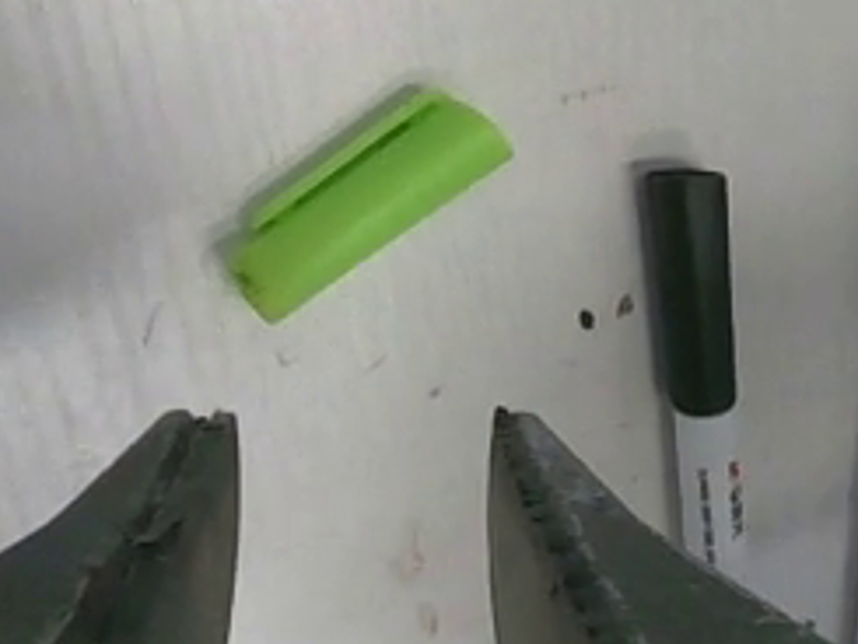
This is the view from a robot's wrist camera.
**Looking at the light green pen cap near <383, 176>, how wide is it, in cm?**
About 1.5 cm across.

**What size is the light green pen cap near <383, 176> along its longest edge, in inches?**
Probably 1.6 in.

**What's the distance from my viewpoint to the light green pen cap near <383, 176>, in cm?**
Somewhere near 18.8 cm.

